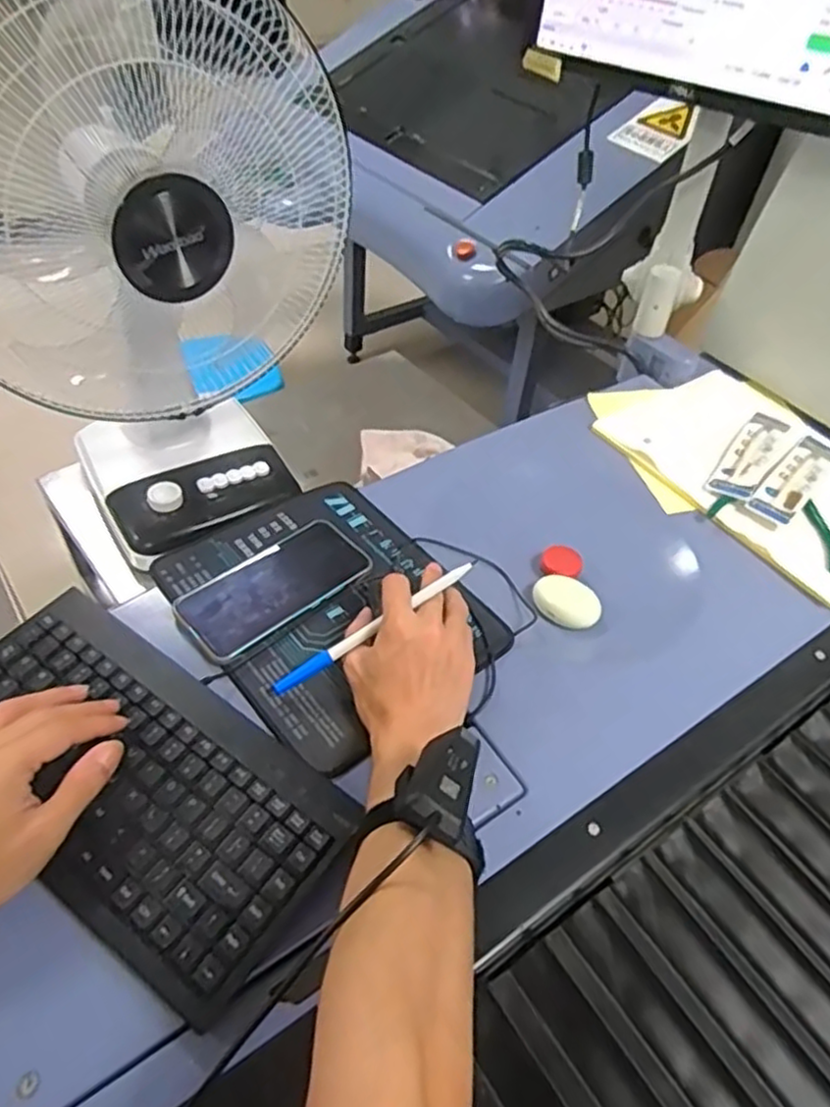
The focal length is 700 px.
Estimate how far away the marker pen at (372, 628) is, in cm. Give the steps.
Opposite edges: (272, 692), (472, 568)
Real span across the line of sight ~ 17.7 cm
Span in pixels = sqrt((472 - 272)**2 + (692 - 568)**2) = 235 px
Distance = focal length * real span / span in pixels = 700 * 17.7 / 235 = 52.7 cm
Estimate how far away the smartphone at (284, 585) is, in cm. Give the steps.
Opposite edges: (193, 638), (346, 538)
Real span across the line of sight ~ 15.1 cm
Span in pixels = sqrt((346 - 193)**2 + (638 - 538)**2) = 183 px
Distance = focal length * real span / span in pixels = 700 * 15.1 / 183 = 57.8 cm
